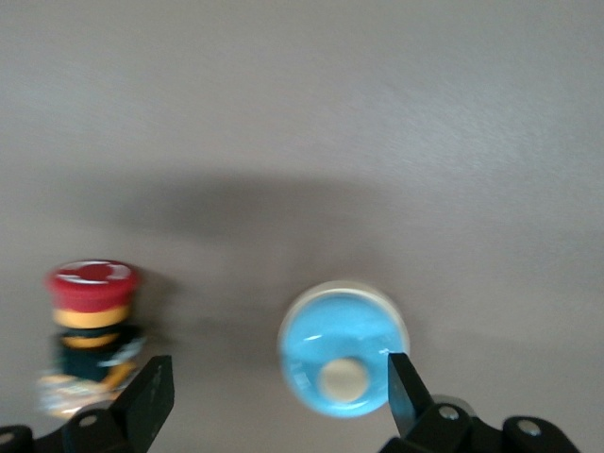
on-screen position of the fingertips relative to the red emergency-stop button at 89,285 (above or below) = below
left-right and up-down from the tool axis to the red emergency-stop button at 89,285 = left 9 cm, up 3 cm
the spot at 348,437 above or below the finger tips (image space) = below
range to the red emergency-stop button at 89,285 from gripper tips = 10 cm
